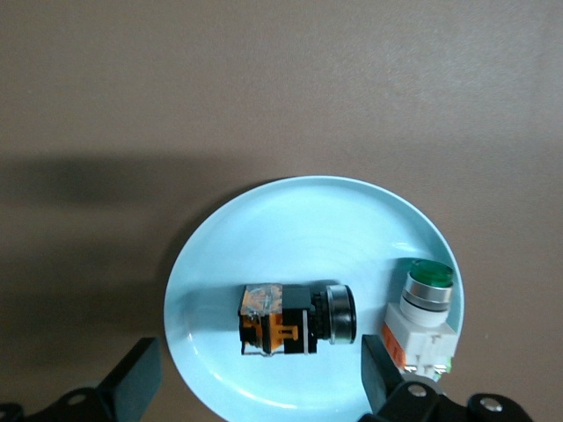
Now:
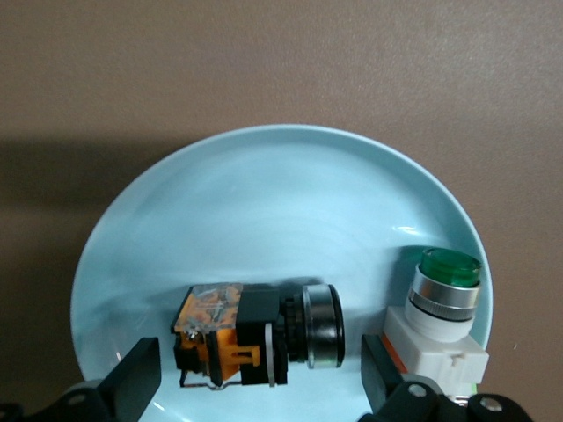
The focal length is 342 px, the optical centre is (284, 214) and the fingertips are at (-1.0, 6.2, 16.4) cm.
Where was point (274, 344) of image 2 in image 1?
[308, 324]
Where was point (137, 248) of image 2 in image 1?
[208, 258]
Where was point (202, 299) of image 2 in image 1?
[254, 294]
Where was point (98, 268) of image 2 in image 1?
[182, 272]
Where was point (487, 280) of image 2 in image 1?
[459, 283]
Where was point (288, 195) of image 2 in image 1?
[316, 221]
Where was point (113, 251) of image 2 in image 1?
[192, 259]
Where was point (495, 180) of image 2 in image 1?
[466, 211]
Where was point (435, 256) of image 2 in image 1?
[421, 265]
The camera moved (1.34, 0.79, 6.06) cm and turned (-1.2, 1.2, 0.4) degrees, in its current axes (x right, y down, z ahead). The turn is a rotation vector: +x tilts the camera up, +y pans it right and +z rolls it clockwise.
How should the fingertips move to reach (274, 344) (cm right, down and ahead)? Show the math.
Same point in image 1: (308, 324)
Lens distortion: small
With the camera's turn undone = (308, 324) rotated by (1.2, -1.2, -0.4) degrees = (301, 316)
Shift in y = 316 - 344 = -28 px
Pixels from centre = 316 - 214 = 102 px
Depth = (focal length * move down - pixels from centre * move ahead) / shift = (342 * 0.79 - 102 * 6.06) / (-28) = (270.18 - 618.12) / (-28) = -347.94 / (-28) = 12.4 cm
Right of the camera = (x - centre x) * depth / focal length = (274 - 284) * 12.4 / 342 = -0.4 cm
Down from the camera = (y - centre y) * depth / focal length = (344 - 214) * 12.4 / 342 = 4.7 cm
From the fingertips = (right, down, depth) - fingertips = (-0.4, 4.7, 12.4) - (-1.0, 6.2, 16.4) = (0.6, -1.5, -4.0) cm
Is that point where the fingertips would close? no
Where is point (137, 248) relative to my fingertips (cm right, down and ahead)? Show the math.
Same point in image 1: (208, 258)
Lens distortion: small
With the camera's turn undone = (208, 258) rotated by (1.2, -1.2, -0.4) degrees = (201, 251)
Shift in x = 201 - 137 = 64 px
Pixels from centre = 201 - 284 = -83 px
Depth = (focal length * move right - pixels from centre * move ahead) / shift = (342 * 1.34 - (-83) * 6.06) / 64 = (458.28 - (-502.98)) / 64 = 961.26 / 64 = 15.0 cm
Right of the camera = (x - centre x) * depth / focal length = (137 - 284) * 15.0 / 342 = -6.4 cm
Down from the camera = (y - centre y) * depth / focal length = (248 - 214) * 15.0 / 342 = 1.5 cm
From the fingertips = (right, down, depth) - fingertips = (-6.4, 1.5, 15.0) - (-1.0, 6.2, 16.4) = (-5.4, -4.7, -1.4) cm
Is that point where the fingertips would close? no
